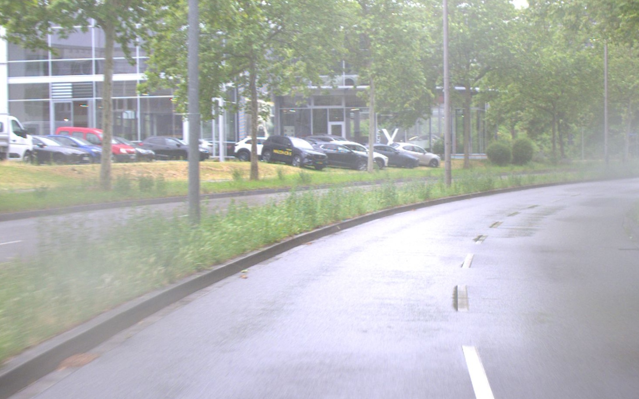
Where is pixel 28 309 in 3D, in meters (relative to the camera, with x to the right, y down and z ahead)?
(-2.25, 0.84, 11.63)

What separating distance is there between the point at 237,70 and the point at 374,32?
35.4 ft

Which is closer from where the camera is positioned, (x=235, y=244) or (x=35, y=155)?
(x=235, y=244)

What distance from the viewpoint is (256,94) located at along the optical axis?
64635mm

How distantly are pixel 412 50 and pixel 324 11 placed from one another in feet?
48.0

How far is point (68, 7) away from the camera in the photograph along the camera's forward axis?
42.3 meters

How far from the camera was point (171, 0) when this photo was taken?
48.4 metres

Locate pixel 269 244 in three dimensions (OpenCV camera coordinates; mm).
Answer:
(-751, 675, 22459)

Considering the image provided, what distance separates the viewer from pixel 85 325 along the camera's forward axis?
12.1 metres

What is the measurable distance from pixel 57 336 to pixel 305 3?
1867 inches

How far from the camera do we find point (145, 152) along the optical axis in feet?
237

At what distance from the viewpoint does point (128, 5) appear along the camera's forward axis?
46704 mm

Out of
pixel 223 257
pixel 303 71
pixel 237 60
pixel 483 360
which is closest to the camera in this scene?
pixel 483 360

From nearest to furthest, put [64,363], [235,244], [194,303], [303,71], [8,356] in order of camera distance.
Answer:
[8,356]
[64,363]
[194,303]
[235,244]
[303,71]

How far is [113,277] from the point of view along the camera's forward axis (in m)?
14.5

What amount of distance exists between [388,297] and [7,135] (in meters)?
49.4

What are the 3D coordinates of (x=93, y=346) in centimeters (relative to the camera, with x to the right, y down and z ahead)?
(-176, 114, 1170)

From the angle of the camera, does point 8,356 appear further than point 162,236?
No

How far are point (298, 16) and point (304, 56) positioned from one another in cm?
232

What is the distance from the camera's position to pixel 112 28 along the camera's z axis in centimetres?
4897

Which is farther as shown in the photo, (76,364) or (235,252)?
(235,252)

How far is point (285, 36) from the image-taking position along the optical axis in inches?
2390

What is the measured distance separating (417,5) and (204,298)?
57.3m
